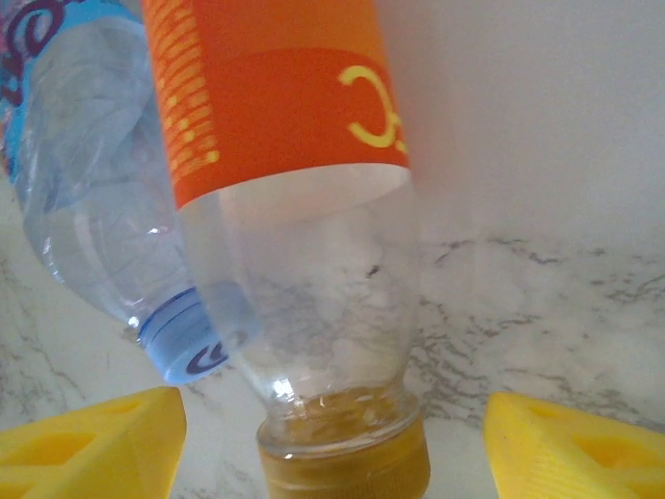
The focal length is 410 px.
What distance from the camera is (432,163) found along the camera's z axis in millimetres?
116

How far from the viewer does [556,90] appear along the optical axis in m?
0.100

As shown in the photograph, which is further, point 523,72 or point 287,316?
point 523,72

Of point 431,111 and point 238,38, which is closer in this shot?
point 238,38

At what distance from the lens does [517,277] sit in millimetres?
104

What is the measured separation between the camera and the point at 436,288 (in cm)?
11.5

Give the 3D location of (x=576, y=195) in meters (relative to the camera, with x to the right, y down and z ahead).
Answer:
(0.058, -0.014, 0.097)

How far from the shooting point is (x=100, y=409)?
0.078 metres

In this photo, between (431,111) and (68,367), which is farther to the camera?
(68,367)

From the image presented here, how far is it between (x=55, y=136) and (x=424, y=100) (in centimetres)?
12.4

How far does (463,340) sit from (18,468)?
97 mm

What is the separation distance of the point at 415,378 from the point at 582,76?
89 mm

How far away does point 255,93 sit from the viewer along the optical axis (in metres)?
0.082

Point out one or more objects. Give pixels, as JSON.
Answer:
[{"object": "blue-capped clear bottle", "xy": [88, 198]}]

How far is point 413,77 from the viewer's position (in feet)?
0.390

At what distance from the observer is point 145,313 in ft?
0.388

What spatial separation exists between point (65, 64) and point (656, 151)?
0.169 meters

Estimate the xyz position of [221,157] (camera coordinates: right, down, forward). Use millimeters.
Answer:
(-22, -19, 83)
